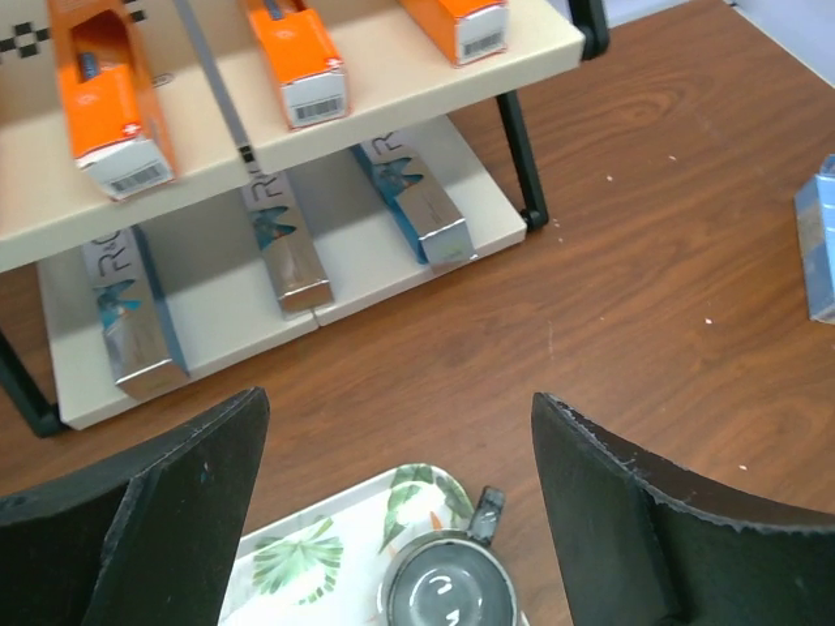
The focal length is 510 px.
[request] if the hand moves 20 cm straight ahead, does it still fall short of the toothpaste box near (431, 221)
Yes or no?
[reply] Yes.
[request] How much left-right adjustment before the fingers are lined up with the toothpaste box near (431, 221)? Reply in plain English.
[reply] I need to move sideways to line up with the toothpaste box near (431, 221), and the move is 1.5 cm to the right.
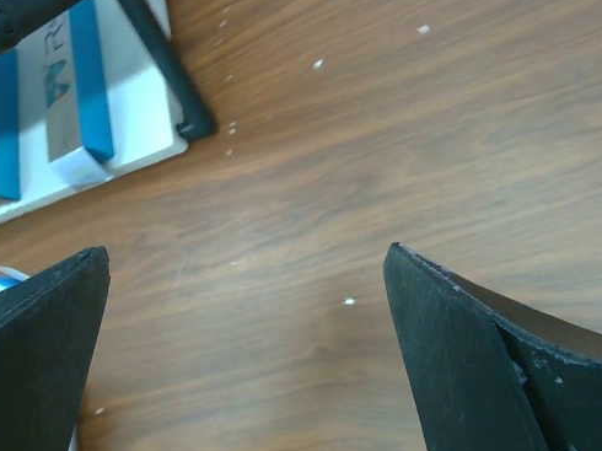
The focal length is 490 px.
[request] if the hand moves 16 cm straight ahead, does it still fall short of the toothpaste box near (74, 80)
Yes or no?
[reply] Yes.
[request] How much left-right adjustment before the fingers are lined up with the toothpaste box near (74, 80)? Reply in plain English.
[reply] I need to move sideways to line up with the toothpaste box near (74, 80), and the move is 16.0 cm to the left.
